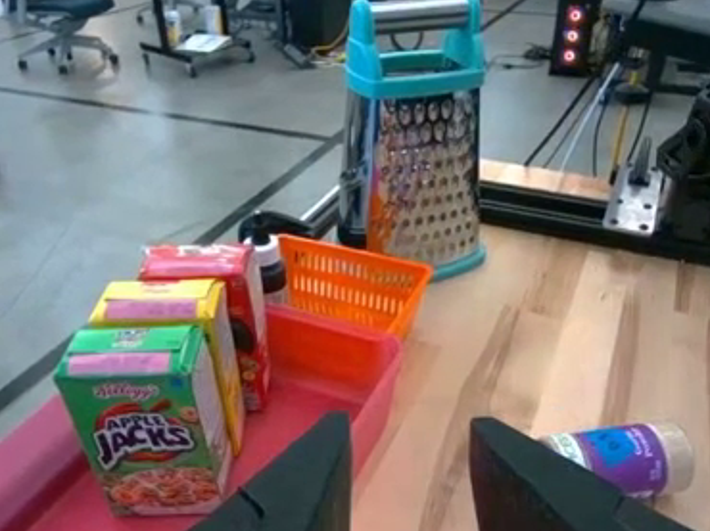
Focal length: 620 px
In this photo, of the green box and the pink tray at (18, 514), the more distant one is the pink tray.
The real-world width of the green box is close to 3.3 inches.
